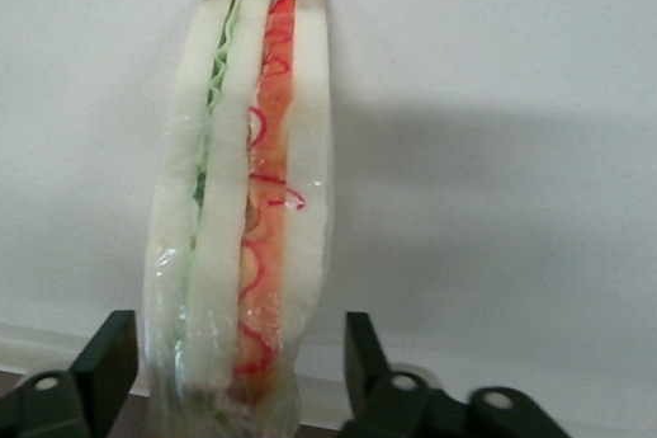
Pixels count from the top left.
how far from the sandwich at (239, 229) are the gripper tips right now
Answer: 1.9 in.
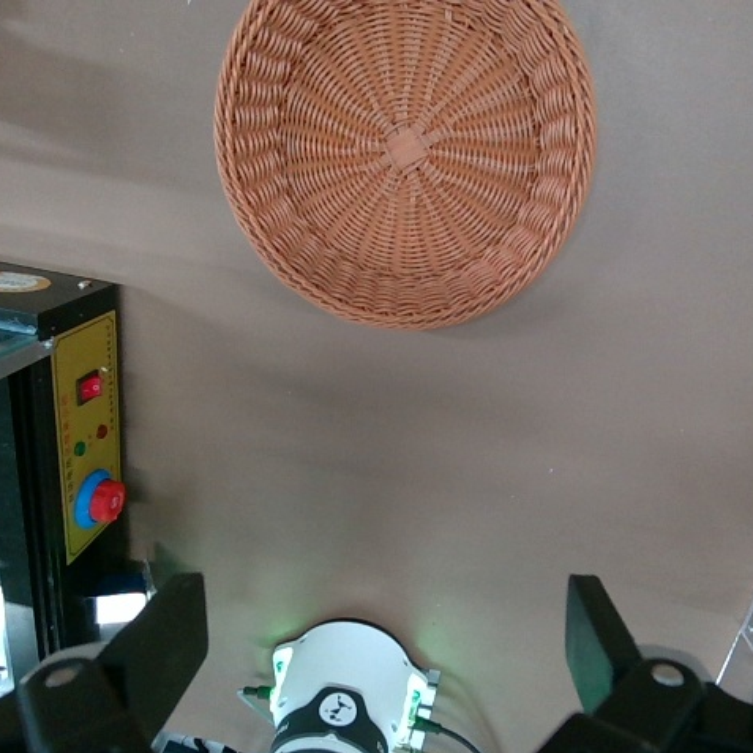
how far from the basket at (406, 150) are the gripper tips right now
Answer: 16.9 in.
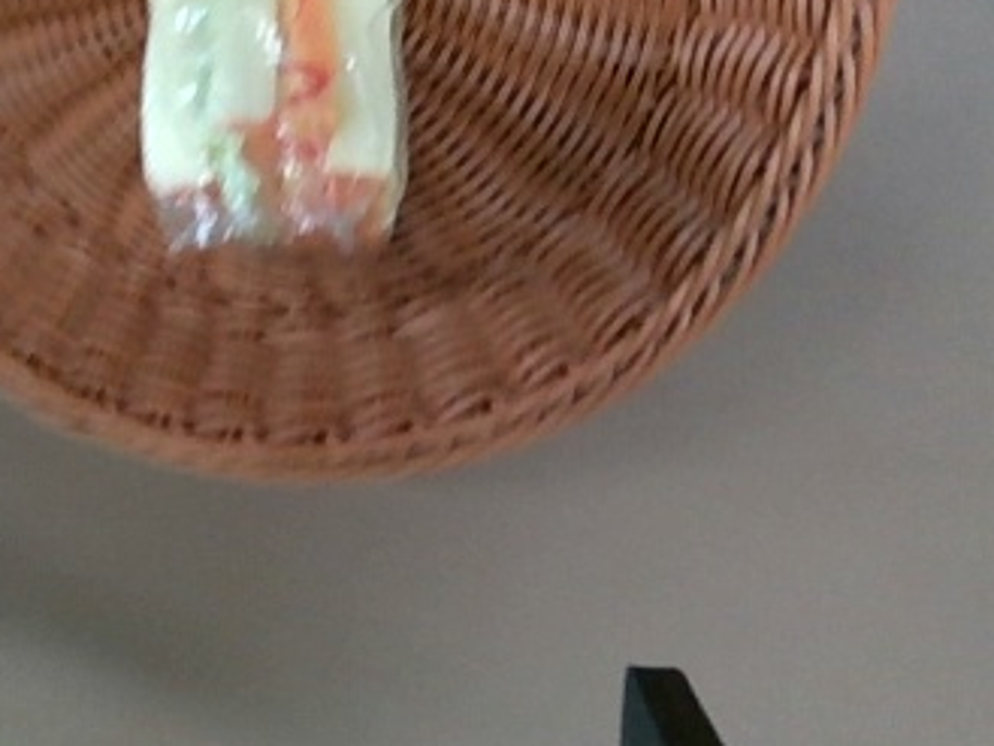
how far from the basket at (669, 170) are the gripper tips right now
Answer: 8.0 in.
